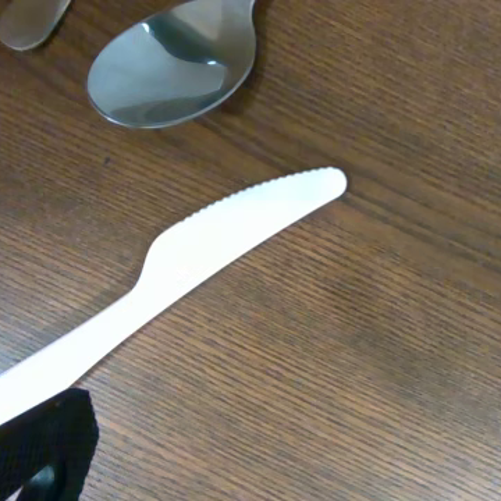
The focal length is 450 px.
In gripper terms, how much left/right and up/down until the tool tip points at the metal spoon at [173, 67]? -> left 0.049m / up 0.060m
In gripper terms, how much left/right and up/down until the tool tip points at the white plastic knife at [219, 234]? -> left 0.032m / up 0.007m
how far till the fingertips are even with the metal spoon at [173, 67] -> approx. 0.103m
